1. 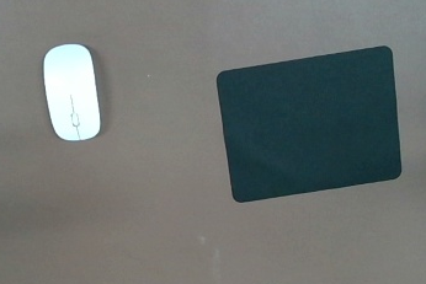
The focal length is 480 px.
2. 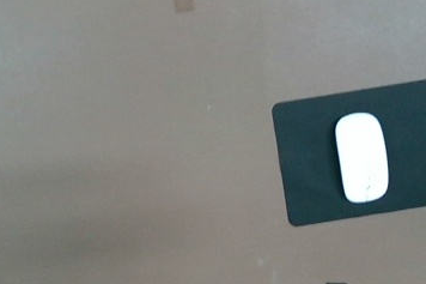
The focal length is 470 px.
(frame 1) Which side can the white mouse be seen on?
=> left
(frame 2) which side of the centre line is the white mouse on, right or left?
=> right
